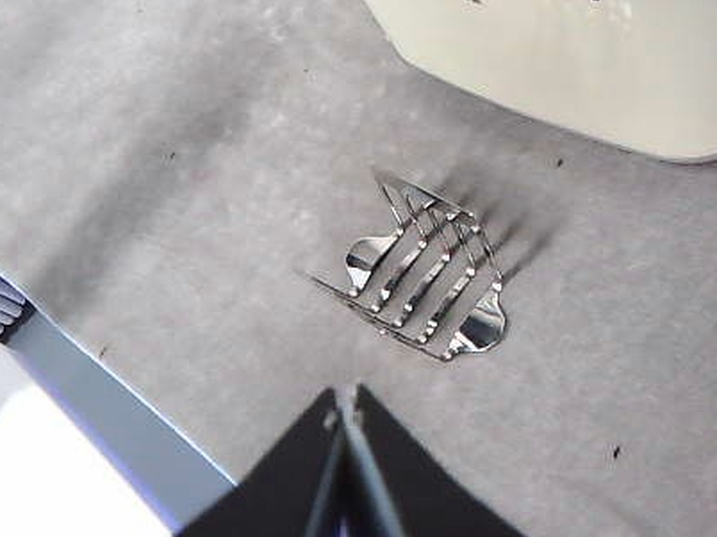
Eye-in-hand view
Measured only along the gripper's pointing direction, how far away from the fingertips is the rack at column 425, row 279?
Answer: 32.2 cm
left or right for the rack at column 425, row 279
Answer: Right
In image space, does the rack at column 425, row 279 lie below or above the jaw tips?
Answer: Above
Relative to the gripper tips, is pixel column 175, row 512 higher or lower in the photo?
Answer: Lower
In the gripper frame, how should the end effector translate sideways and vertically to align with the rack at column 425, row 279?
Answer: 4.6 cm to the right / 11.0 cm down
